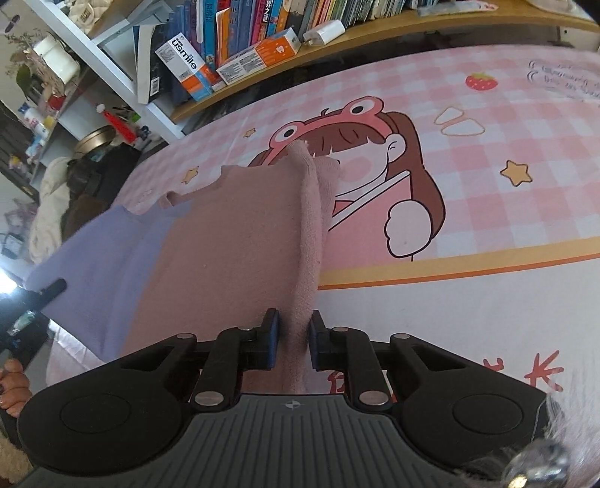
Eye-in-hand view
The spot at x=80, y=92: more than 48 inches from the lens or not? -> no
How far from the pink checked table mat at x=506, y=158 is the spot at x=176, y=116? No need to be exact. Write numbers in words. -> twenty-three inches
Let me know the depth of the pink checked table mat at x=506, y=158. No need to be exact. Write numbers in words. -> six inches
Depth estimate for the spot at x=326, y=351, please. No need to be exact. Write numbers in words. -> four inches
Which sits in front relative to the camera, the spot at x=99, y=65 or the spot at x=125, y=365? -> the spot at x=125, y=365
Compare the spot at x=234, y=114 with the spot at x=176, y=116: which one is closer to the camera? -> the spot at x=234, y=114
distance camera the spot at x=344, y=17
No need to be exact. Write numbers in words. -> thirteen inches
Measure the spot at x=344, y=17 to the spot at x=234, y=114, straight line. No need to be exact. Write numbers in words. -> ten inches
